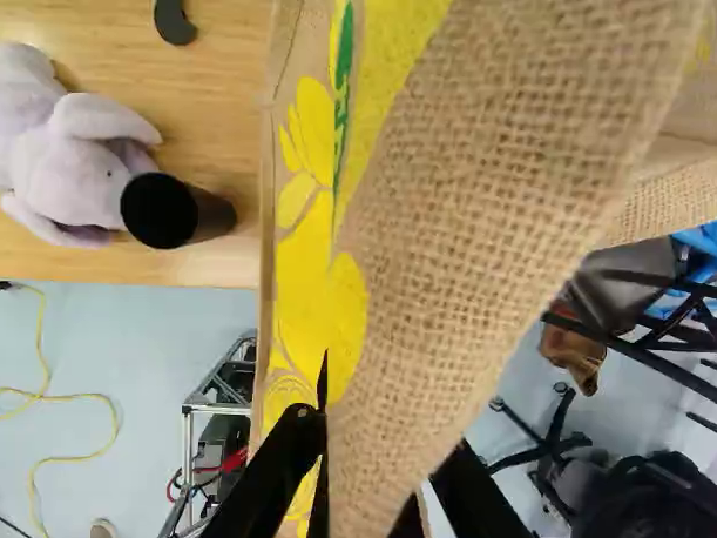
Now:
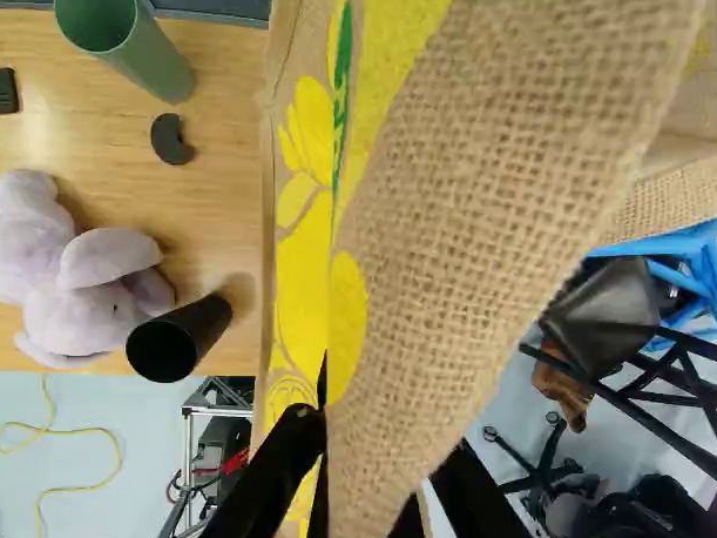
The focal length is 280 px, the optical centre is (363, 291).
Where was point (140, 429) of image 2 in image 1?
[138, 395]
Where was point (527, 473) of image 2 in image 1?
[535, 445]
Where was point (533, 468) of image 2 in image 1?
[541, 439]
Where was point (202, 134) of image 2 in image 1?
[206, 13]
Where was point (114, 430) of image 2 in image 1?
[111, 396]
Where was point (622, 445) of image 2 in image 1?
[631, 419]
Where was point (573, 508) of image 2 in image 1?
[583, 477]
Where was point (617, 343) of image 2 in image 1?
[633, 293]
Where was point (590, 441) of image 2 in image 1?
[600, 413]
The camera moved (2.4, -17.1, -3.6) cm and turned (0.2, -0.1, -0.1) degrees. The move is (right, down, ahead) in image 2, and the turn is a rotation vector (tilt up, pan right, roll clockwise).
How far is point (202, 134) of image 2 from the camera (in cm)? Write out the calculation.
In image 1: (206, 13)
Lens distortion: too large to triangulate
Estimated depth ≈ 45.8 cm
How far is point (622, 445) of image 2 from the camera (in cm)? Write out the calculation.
In image 1: (631, 419)
Lens distortion: too large to triangulate
Estimated depth ≈ 171.5 cm
